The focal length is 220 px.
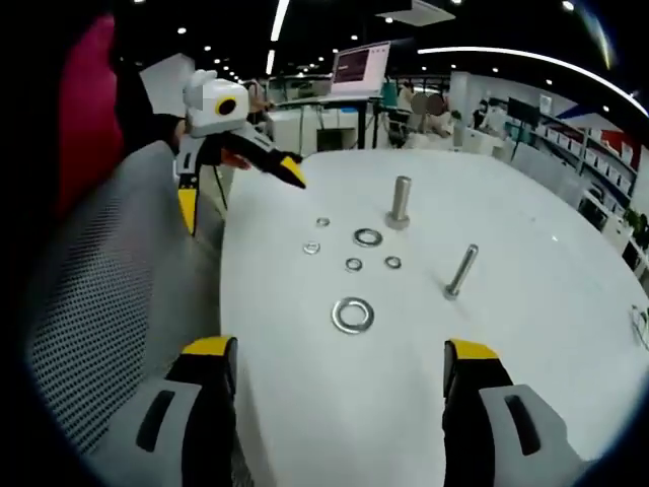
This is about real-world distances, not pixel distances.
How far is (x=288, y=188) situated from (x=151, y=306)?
1.026 ft

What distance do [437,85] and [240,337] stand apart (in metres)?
5.020

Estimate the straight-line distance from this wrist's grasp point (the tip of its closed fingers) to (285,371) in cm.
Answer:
5.1

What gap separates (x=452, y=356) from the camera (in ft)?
0.270

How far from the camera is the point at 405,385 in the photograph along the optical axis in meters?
0.128

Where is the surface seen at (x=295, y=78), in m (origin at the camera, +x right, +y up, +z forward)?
(-0.726, 3.441, 3.317)

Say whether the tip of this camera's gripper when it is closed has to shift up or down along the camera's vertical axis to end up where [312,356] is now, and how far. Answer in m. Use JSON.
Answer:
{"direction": "down", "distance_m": 0.021}

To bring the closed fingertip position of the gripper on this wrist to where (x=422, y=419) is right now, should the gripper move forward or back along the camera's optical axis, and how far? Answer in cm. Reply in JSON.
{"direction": "back", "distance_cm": 2.1}

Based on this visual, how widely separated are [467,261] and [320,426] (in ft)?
0.570

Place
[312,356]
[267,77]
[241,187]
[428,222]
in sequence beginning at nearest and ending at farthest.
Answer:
[312,356], [428,222], [241,187], [267,77]

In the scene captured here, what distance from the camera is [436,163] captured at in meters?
0.559

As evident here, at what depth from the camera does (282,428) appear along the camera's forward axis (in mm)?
104

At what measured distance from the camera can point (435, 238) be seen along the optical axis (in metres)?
0.266

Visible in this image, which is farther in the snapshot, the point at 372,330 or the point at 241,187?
the point at 241,187

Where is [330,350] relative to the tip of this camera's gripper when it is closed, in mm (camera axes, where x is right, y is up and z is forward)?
(-5, -18, 29)

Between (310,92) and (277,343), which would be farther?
(310,92)

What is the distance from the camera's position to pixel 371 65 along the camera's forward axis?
586mm

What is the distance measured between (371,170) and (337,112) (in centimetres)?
172.6

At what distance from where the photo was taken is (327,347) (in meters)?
0.156

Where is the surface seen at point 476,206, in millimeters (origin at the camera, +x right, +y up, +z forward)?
(286, 83, 350)

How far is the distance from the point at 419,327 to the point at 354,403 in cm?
8.6

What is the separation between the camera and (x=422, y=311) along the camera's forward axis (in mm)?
179

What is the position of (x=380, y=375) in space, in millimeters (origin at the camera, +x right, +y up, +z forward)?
(36, -94, 136)

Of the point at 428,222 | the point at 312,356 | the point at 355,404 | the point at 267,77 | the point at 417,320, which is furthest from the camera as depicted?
the point at 267,77

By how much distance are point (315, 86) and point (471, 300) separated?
4.657 m

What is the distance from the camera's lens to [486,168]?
608mm

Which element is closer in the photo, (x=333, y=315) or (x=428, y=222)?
(x=333, y=315)
